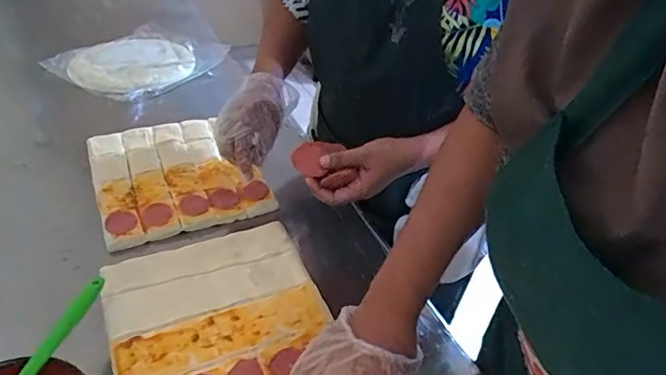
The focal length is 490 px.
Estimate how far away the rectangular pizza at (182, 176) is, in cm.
78.2
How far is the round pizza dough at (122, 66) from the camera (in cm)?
116.6
